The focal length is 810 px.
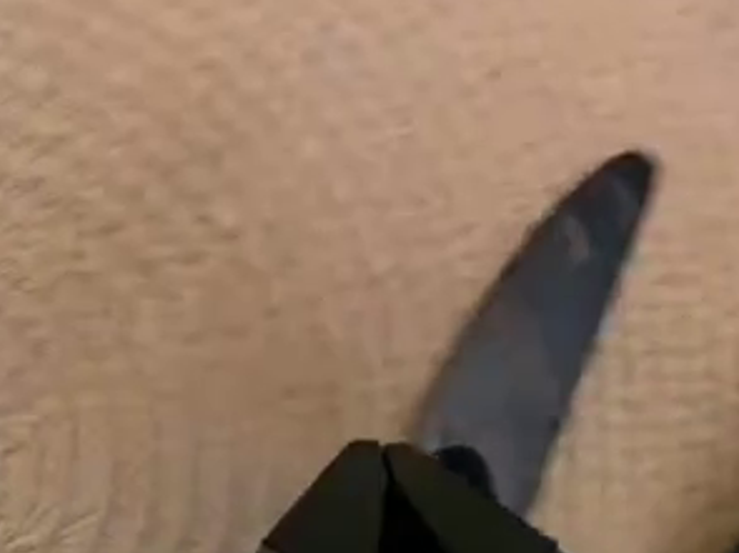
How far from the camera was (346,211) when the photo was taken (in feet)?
0.368

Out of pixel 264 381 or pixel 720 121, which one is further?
pixel 720 121

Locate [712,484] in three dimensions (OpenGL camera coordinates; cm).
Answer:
(5.1, -3.1, -12.5)

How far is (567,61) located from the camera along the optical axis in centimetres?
12.3

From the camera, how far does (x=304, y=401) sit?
108mm

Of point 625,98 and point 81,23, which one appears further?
point 625,98

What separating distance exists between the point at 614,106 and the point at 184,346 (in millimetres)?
71

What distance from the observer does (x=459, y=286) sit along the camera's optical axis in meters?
0.116

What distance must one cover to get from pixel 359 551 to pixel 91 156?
6.1cm

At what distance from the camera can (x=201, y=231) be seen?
10.6 cm

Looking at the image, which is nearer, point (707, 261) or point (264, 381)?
point (264, 381)

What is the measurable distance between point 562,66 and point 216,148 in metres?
0.052

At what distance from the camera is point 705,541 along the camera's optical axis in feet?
0.407

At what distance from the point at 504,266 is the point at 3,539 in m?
0.076

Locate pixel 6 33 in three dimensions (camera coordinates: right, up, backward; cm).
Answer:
(-4.6, 3.0, -10.2)

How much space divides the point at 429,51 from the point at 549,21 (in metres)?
0.019

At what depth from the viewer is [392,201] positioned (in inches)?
4.49

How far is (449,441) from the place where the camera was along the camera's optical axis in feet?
0.368

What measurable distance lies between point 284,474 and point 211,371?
1.7 centimetres

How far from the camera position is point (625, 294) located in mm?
123

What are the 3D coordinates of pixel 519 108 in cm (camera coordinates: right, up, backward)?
(2.1, 2.4, -12.1)
